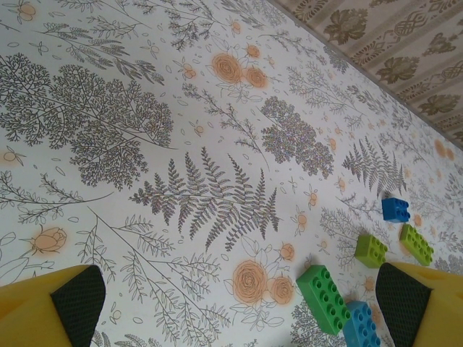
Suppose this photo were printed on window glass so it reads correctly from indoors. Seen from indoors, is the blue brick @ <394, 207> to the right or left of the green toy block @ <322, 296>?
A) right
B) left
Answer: A
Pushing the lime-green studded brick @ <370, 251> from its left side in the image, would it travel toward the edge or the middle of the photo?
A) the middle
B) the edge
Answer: B
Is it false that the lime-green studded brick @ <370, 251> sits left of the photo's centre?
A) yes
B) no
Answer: A
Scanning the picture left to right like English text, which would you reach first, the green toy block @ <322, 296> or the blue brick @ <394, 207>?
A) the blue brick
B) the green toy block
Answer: B
